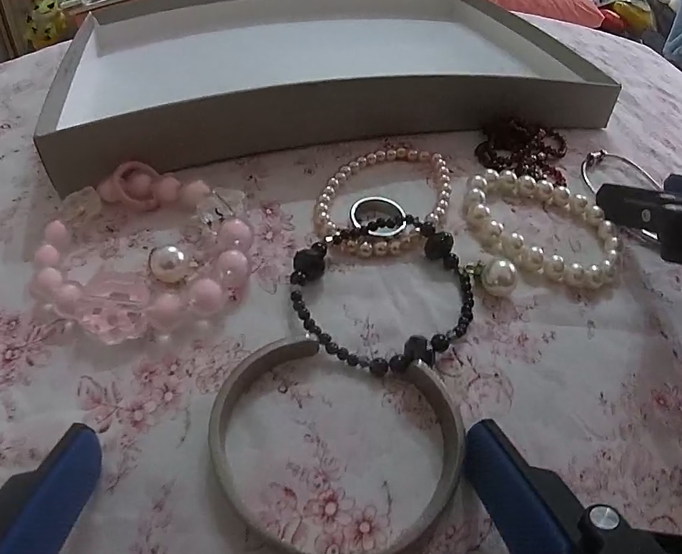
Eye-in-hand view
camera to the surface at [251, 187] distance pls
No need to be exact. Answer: 177 millimetres.
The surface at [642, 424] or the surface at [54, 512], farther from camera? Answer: The surface at [642, 424].
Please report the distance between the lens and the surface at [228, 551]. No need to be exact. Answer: 92 millimetres.
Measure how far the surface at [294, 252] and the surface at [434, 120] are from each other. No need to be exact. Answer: 107 millimetres.
